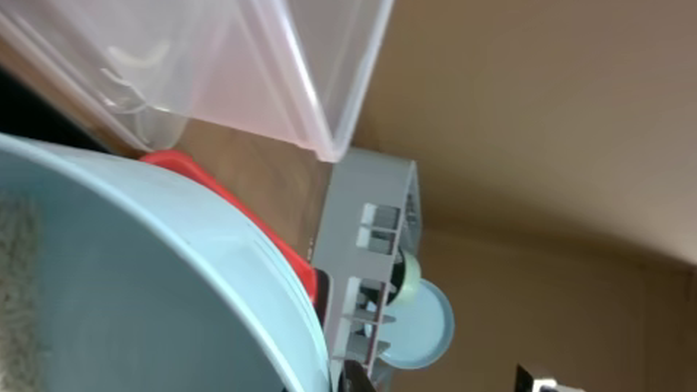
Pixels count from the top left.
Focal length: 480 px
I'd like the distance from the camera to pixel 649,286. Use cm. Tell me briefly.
It's about 105 cm away.
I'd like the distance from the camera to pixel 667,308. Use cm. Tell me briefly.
It's about 102 cm away.
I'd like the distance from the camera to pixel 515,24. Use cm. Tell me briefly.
It's about 57 cm away.
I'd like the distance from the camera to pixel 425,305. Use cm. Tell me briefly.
It's about 102 cm away.
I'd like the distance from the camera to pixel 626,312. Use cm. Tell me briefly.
It's about 106 cm away.
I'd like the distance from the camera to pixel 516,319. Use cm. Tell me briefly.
It's about 111 cm away.
